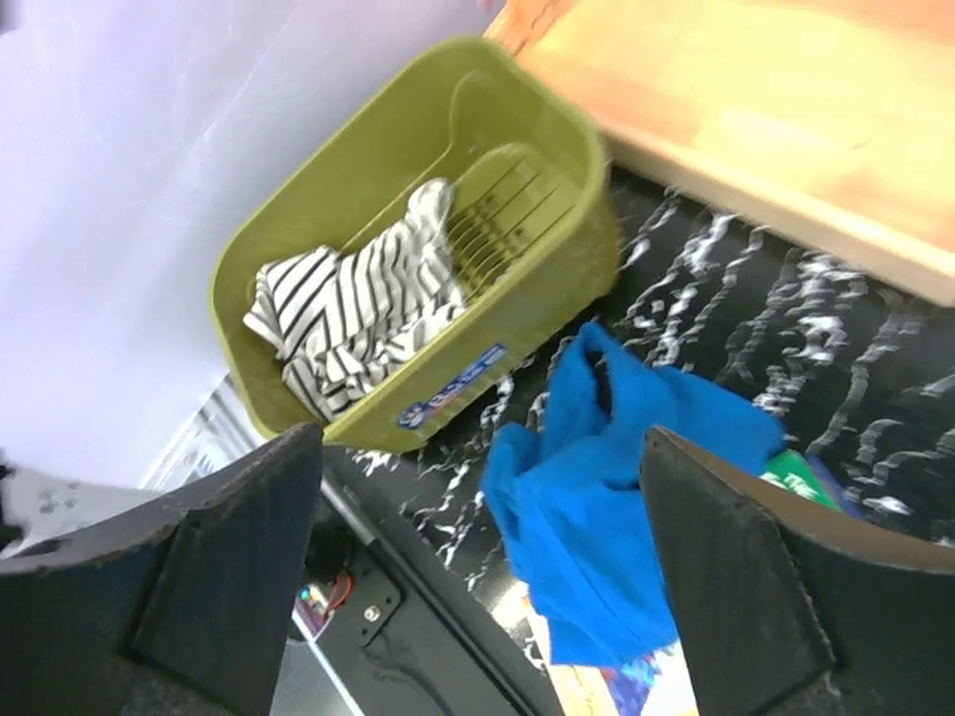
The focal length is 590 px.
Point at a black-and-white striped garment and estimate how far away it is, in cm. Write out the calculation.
Pixel: (358, 306)
Edges: (276, 358), (448, 243)
Span in pixels = sqrt((448 - 276)^2 + (358 - 243)^2) = 207 px
Physical span: about 22.3 cm
Depth = focal length * physical span / span in pixels = 590 * 22.3 / 207 = 63.6 cm
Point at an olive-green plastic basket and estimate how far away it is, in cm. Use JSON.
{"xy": [284, 239], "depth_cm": 63.6}
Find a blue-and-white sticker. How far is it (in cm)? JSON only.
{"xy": [448, 396], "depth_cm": 54.8}
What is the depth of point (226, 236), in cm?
68.8
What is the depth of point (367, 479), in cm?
64.7
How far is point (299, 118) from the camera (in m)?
0.668
